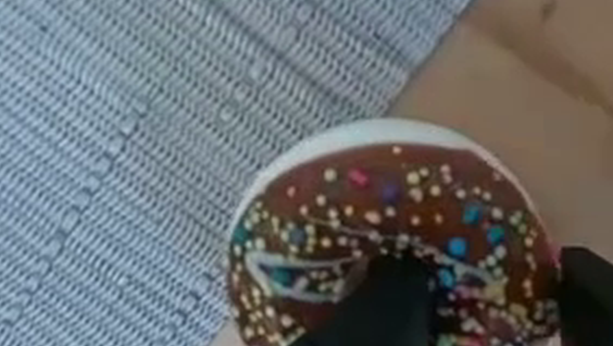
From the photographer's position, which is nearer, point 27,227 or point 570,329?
point 570,329

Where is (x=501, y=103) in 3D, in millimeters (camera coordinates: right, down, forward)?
(31, -11, 111)

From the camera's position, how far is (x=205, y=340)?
143 mm

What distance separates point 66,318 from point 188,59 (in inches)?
2.41

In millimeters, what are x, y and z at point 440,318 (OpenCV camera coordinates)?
(18, 20, 96)

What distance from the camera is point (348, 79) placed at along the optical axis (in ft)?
0.384

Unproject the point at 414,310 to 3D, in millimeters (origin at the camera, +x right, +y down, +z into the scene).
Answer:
(12, 15, 79)

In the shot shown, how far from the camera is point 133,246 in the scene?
0.461 feet

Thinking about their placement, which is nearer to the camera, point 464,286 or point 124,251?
point 464,286

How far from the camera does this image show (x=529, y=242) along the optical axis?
9.3 centimetres

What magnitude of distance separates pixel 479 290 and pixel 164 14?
0.069 meters

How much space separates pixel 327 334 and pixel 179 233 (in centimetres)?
6.8

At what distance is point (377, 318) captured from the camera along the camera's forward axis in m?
0.076

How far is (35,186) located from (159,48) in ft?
0.125

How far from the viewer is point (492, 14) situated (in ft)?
0.351

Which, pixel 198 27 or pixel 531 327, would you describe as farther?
pixel 198 27

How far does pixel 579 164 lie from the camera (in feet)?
0.363

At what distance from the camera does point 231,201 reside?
0.429 feet

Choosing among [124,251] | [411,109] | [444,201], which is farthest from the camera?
[124,251]

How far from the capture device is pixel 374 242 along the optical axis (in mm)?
95

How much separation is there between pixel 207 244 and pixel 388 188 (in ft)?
0.169

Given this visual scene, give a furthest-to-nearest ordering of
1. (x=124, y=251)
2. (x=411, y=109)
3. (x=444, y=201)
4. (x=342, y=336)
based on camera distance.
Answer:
(x=124, y=251), (x=411, y=109), (x=444, y=201), (x=342, y=336)

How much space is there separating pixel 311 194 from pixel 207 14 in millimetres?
40
